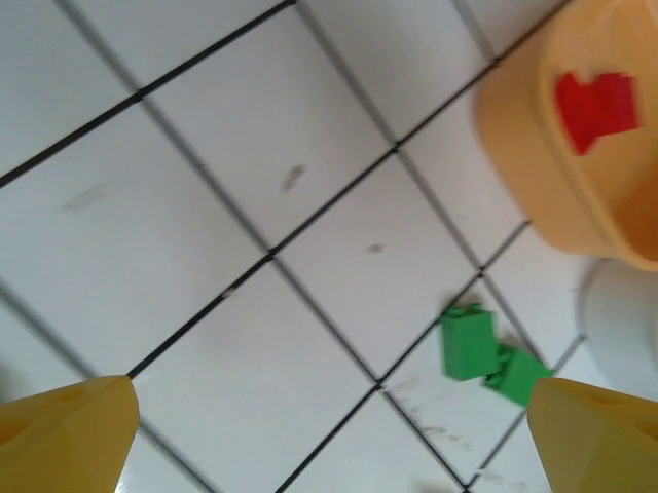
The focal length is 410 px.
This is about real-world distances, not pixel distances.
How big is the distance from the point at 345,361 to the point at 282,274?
0.203 feet

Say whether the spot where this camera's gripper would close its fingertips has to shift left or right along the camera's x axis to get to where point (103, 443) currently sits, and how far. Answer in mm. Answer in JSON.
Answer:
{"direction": "left", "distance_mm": 47}

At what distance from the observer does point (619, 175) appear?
1.023ft

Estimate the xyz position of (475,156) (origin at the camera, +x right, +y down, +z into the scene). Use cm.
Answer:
(9.7, -6.0, 26.5)

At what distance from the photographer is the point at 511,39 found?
27.8cm

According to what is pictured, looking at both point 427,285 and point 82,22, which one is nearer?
point 82,22

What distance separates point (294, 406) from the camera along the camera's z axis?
21.8 cm

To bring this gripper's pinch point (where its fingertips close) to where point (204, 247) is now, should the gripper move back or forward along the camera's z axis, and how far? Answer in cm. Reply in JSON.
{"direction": "forward", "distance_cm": 10.8}

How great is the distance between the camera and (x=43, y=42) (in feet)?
0.583

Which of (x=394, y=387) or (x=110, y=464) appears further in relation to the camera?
(x=394, y=387)

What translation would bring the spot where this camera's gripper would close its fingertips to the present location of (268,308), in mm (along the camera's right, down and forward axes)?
(-32, -3, 120)

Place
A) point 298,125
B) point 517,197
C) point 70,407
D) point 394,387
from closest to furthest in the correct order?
1. point 70,407
2. point 298,125
3. point 394,387
4. point 517,197

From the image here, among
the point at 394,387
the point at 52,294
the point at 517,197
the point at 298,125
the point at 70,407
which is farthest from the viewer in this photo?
the point at 517,197

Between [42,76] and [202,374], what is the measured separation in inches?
6.06

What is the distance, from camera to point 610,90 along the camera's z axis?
288mm

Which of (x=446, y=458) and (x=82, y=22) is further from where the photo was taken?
(x=446, y=458)

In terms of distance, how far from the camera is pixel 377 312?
0.238 metres

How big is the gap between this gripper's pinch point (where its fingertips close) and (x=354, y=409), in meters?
0.150

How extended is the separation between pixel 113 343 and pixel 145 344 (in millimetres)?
14

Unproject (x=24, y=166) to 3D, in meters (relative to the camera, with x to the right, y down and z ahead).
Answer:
(-0.132, -0.036, 0.175)

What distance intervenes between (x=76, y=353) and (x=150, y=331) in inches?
1.26

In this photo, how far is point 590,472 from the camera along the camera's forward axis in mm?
74

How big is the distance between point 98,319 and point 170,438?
6.7 cm

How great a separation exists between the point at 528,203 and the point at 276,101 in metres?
0.172

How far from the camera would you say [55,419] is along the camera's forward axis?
0.228ft

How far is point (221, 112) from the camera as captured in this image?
0.675 ft

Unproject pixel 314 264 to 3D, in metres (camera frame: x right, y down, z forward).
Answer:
(-0.007, 0.009, 0.224)
